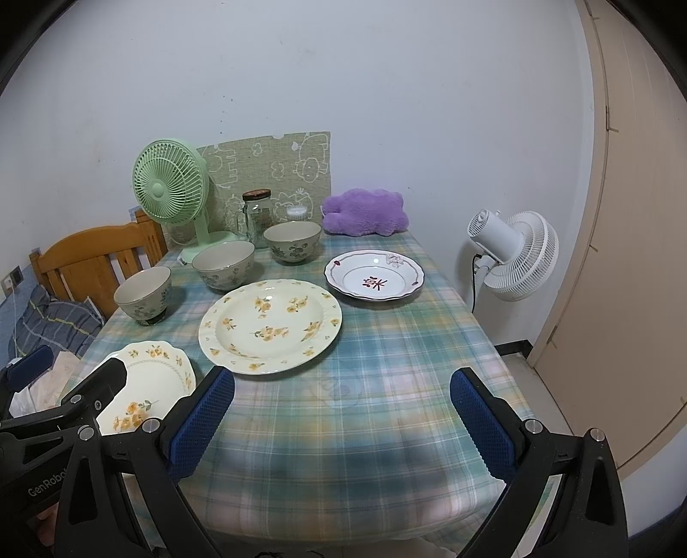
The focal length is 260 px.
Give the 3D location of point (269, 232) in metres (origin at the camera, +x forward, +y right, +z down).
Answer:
(0.555, -0.158, -0.135)

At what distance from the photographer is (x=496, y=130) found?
0.604 meters

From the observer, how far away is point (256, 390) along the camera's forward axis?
0.961ft

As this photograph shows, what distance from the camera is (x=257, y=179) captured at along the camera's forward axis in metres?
0.667

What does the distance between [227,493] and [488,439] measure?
0.239 meters

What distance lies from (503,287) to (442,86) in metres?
0.599

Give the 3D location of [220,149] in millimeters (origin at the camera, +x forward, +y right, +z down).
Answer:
(603, -339, -404)

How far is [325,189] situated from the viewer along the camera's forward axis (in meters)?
0.703

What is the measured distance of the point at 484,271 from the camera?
2.302 ft

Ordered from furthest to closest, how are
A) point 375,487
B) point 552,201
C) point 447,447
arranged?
1. point 552,201
2. point 447,447
3. point 375,487

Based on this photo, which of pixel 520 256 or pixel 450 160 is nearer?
pixel 520 256

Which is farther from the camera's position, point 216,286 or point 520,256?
point 520,256

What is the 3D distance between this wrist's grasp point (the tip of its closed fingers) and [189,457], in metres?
0.085

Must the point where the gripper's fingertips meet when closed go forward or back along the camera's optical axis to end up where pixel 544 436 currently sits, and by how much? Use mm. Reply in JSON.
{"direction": "back", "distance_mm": 74}

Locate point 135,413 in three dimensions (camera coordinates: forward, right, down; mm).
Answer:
(235, -262, 153)

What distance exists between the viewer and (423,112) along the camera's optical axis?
58.5 cm

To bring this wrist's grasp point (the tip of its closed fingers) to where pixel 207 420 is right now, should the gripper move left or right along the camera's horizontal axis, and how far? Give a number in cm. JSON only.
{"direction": "left", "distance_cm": 5.0}

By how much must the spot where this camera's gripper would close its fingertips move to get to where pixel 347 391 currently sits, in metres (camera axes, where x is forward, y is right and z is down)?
(0.165, 0.005, 0.077)

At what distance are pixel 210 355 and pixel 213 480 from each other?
156 mm

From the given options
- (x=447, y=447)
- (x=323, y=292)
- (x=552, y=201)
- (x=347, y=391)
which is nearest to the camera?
(x=447, y=447)

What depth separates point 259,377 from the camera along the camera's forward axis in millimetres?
310

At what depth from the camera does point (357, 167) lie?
0.675m

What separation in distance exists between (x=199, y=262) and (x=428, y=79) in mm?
745

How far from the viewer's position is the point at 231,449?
225 millimetres

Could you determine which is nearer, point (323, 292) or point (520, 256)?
point (323, 292)

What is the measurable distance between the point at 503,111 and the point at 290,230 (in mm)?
759

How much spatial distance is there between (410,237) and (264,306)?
17.40 inches
